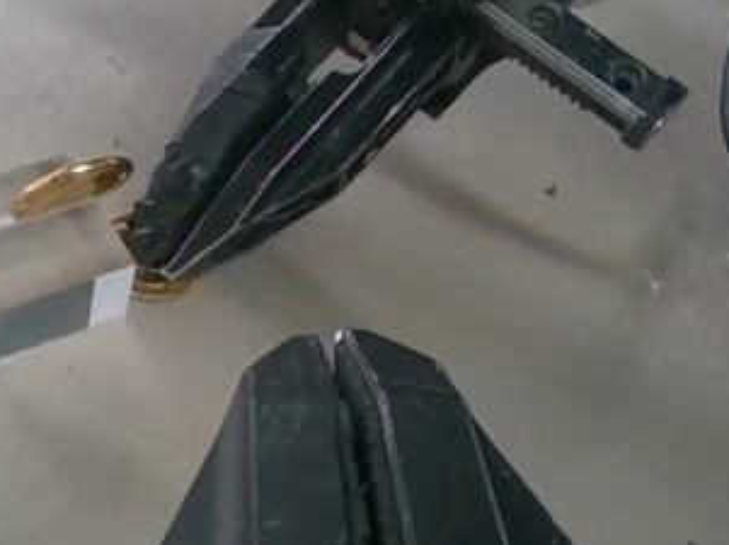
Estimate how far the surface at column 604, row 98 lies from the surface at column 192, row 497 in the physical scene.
Around 13.0 cm.
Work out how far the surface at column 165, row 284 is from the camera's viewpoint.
About 18.4 cm.
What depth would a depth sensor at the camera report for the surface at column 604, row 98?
It's 17.9 cm away.
